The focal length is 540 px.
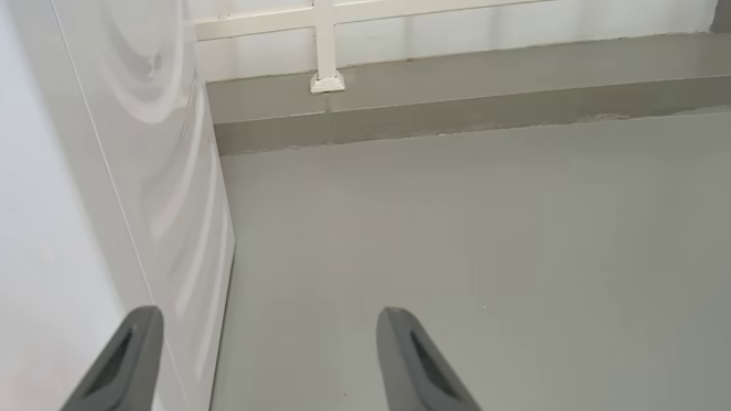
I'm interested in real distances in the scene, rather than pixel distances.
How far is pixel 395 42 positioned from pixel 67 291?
1.007 metres

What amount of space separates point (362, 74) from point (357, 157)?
0.241 metres

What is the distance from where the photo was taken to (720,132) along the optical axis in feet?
3.384

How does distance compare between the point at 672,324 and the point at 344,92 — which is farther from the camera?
the point at 344,92

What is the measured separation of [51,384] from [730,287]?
763mm

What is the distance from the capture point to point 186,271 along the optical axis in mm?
518

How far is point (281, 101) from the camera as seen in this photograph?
42.51 inches

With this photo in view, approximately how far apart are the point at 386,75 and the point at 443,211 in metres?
0.413

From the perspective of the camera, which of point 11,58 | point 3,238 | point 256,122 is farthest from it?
point 256,122

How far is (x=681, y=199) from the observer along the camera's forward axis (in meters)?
0.883

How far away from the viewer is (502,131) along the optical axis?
1.079 metres

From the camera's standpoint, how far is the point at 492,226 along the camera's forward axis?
0.849 meters

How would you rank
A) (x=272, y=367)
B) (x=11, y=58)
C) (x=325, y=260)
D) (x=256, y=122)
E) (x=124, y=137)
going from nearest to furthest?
(x=11, y=58), (x=124, y=137), (x=272, y=367), (x=325, y=260), (x=256, y=122)

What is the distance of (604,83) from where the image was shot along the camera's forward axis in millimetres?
1094

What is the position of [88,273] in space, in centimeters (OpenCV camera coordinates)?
(-18.4, 4.6, 33.2)

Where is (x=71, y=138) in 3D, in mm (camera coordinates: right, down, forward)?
(-174, -41, 296)

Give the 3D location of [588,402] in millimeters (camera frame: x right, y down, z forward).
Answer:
(222, 202, 596)

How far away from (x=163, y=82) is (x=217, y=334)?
0.320 metres

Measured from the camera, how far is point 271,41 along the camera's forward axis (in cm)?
111.6

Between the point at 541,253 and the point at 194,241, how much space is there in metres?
0.477

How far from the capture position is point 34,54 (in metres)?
0.263
